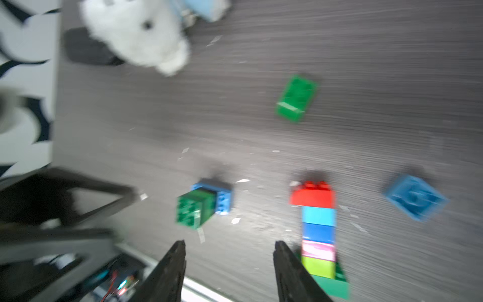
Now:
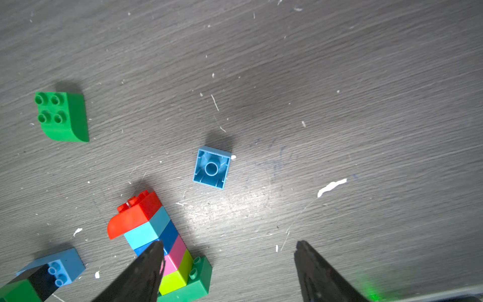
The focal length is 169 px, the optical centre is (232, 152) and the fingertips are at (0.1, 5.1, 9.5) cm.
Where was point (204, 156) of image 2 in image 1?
[415, 184]
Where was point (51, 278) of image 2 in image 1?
[214, 202]
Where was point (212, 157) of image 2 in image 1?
[419, 189]
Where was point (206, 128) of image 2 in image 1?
[410, 161]
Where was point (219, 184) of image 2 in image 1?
[414, 215]
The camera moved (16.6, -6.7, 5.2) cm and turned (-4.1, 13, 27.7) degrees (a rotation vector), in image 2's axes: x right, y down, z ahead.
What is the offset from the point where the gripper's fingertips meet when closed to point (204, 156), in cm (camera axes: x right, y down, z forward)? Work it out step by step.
Match in image 1: (415, 184)
Lens distortion: small
Without the rotation = (415, 184) rotated by (4.1, -13, -27.7) degrees = (342, 103)
Shift in x = 342 - 204 = 138 px
Pixels from centre = 342 - 232 = 110 px
Depth = (focal length · move right - pixels from centre · move ahead) / shift = (169 · 16.6 - 110 · 5.2) / 138 = (2805.4 - 572) / 138 = 2233.4 / 138 = 16.2 cm
Right of the camera = (x - centre x) · depth / focal length = (204 - 232) · 16.2 / 169 = -2.7 cm
Down from the camera = (y - centre y) · depth / focal length = (156 - 152) · 16.2 / 169 = 0.4 cm
Offset = (right, down, depth) - fingertips = (-2.7, 0.4, 16.2) - (0.1, 5.1, 9.5) = (-2.8, -4.7, 6.7) cm
Would the fingertips close on that exact spot? no
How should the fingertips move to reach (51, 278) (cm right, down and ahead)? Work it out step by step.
Match in image 1: (214, 202)
Lens distortion: small
Without the rotation = (214, 202) rotated by (4.1, -13, -27.7) degrees = (199, 203)
Shift in x = 199 - 51 = 148 px
Pixels from centre = 199 - 232 = -33 px
Depth = (focal length · move right - pixels from centre · move ahead) / shift = (169 · 16.6 - (-33) · 5.2) / 148 = (2805.4 - (-171.6)) / 148 = 2977 / 148 = 20.1 cm
Right of the camera ≈ -21.6 cm
Down from the camera ≈ 14.0 cm
Offset = (right, down, depth) - fingertips = (-21.6, 14.0, 20.1) - (0.1, 5.1, 9.5) = (-21.7, 8.9, 10.6) cm
Would the fingertips close on that exact spot? no
